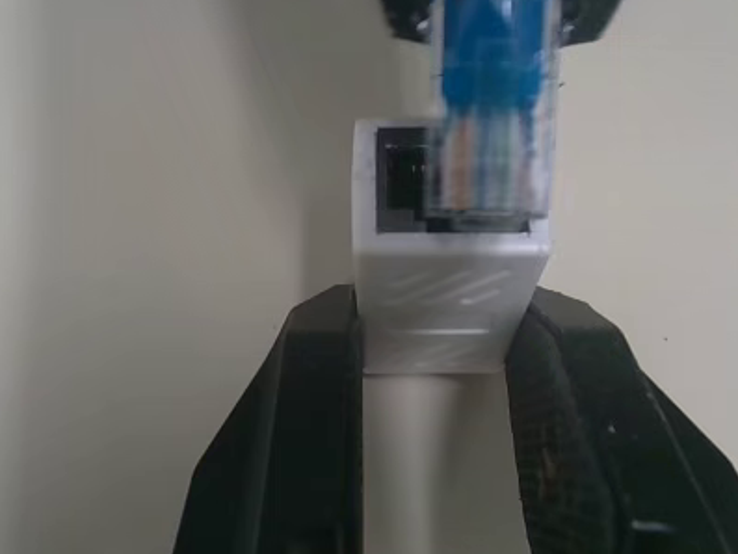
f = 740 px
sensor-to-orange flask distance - No orange flask visible.
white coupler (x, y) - x=445, y=257
